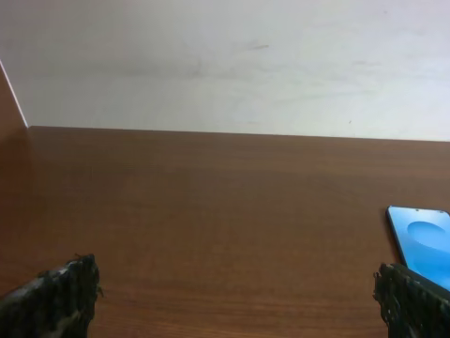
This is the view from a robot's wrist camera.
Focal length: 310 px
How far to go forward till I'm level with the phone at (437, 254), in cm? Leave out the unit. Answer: 18
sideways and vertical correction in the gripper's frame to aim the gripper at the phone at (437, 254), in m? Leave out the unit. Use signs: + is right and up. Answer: [0.21, -0.15]
